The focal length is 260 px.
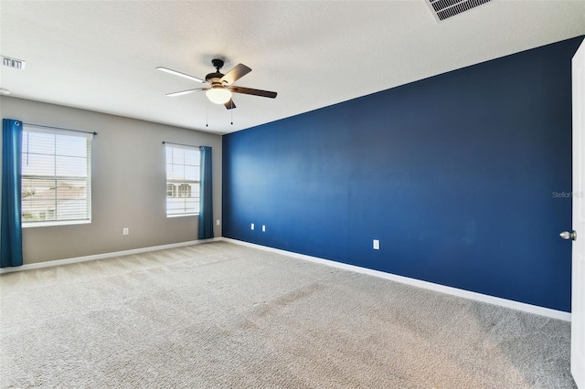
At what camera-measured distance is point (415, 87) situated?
333cm

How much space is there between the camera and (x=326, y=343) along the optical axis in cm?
205

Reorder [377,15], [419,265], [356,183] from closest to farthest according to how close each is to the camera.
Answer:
[377,15]
[419,265]
[356,183]

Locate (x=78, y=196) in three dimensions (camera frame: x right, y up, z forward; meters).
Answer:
(-3.57, -0.04, 4.40)

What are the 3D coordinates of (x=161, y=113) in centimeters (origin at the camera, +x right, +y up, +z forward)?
(-227, 140, 458)

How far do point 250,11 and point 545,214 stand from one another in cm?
318

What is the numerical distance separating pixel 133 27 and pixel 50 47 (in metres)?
1.01

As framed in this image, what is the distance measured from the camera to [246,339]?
2.11m

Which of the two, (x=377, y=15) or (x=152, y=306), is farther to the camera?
(x=152, y=306)

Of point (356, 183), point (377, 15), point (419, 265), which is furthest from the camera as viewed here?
point (356, 183)

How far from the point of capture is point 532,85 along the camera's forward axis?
8.46 ft

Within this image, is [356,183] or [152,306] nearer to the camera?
[152,306]

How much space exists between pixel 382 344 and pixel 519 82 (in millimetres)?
2843

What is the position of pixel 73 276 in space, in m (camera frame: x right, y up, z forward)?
(-3.02, -1.13, 3.64)

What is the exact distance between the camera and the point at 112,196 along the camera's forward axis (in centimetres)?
470

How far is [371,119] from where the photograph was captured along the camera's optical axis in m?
3.76

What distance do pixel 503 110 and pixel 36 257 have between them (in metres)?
6.47

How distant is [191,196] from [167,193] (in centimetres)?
53

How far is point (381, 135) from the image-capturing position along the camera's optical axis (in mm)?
3662

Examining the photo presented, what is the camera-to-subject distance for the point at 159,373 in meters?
1.71

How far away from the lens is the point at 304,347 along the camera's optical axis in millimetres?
2002

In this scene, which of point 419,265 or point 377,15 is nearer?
point 377,15

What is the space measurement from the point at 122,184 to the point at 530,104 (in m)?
5.90
